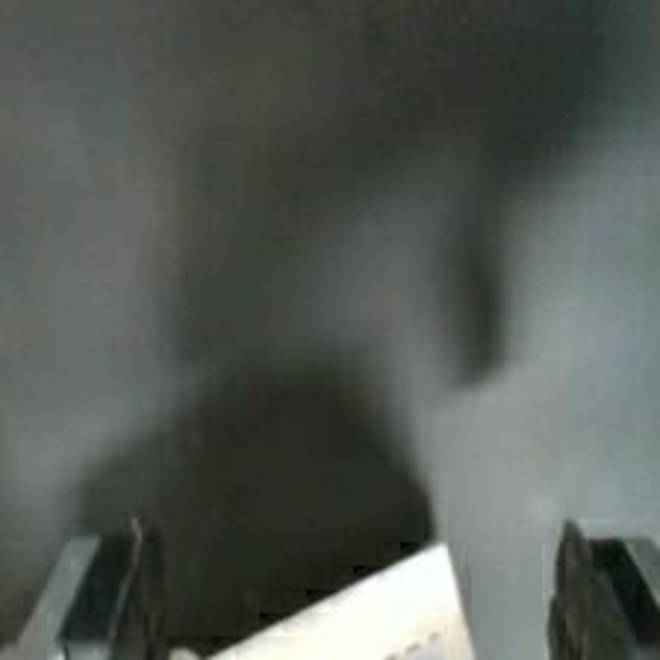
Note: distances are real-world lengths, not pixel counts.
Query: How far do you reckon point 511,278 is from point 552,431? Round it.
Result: Roughly 1 in
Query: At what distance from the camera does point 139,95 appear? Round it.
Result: Roughly 3 in
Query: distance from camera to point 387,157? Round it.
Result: Roughly 3 in
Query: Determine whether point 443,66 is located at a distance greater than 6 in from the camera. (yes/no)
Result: No
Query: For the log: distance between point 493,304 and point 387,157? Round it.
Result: Roughly 1 in
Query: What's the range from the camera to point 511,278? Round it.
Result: Roughly 4 in
